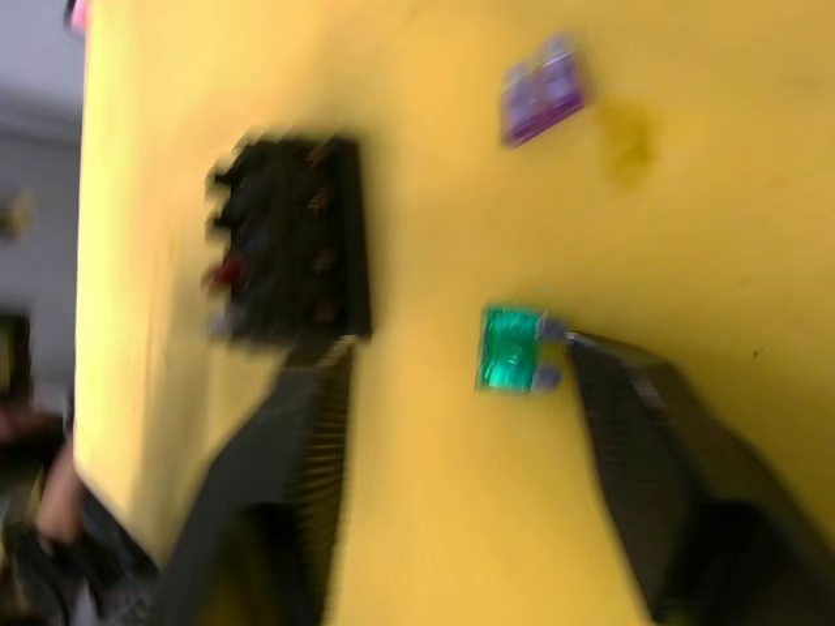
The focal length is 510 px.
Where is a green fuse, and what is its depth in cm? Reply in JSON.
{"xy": [514, 365], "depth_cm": 10.2}
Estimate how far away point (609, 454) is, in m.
0.084
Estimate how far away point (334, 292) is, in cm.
15.0
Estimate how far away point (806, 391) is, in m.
0.072
